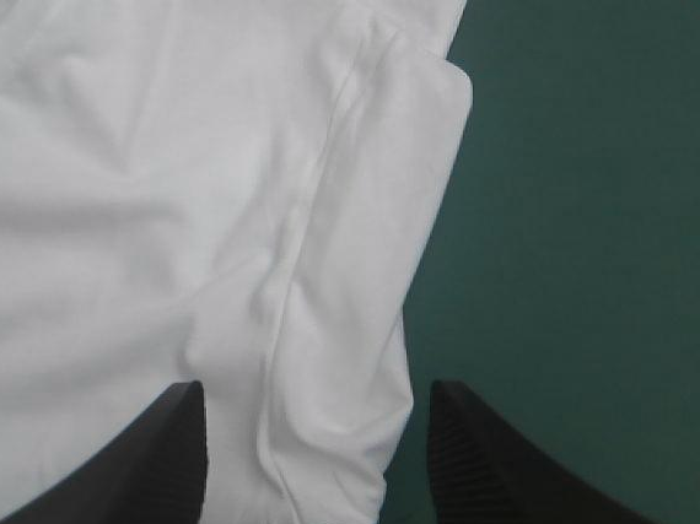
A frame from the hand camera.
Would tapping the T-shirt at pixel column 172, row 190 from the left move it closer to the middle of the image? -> yes
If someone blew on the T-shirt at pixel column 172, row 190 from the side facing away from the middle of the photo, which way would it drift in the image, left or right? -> right
